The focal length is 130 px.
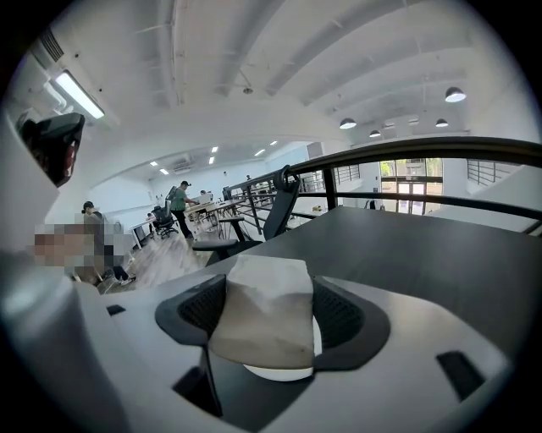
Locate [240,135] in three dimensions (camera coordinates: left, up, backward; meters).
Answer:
(0.847, 2.229, -3.182)

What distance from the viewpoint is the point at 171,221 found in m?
3.901

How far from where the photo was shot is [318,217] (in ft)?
1.691

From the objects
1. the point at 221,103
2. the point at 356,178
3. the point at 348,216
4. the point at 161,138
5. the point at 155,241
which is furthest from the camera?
the point at 356,178

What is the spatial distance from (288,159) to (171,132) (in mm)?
5156

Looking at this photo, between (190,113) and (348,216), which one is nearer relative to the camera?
(348,216)

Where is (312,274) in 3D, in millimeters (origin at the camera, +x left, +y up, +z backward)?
(-84, -120, -239)

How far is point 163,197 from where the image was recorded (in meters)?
5.960

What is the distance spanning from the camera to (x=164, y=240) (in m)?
3.285

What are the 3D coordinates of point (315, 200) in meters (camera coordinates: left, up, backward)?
(-1.868, 0.645, -5.126)

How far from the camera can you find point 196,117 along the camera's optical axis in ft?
8.362

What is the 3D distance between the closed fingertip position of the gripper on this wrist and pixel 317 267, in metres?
0.191

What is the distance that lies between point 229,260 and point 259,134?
402.3 cm

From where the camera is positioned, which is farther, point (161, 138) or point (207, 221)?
point (207, 221)

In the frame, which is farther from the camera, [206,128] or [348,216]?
[206,128]

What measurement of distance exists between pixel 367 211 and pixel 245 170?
682.8 centimetres

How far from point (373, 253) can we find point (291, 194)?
19.60 inches

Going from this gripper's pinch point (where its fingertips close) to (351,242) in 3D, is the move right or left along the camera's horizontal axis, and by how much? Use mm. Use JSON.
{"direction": "right", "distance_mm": 222}

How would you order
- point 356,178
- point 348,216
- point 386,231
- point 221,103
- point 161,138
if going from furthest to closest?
point 356,178, point 221,103, point 161,138, point 348,216, point 386,231

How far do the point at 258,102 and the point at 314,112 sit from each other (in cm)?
247.2

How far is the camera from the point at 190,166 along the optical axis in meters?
6.214

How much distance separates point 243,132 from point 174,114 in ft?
6.315

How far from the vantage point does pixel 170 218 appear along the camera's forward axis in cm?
389.5

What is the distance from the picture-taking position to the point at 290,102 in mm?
3704

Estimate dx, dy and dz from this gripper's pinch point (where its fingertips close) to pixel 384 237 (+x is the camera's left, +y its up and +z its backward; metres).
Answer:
(-0.314, -0.005, -0.167)

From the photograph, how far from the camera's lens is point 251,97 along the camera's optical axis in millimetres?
3028

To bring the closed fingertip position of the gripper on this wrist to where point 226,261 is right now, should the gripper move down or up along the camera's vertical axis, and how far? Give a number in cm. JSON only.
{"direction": "down", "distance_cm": 7.8}
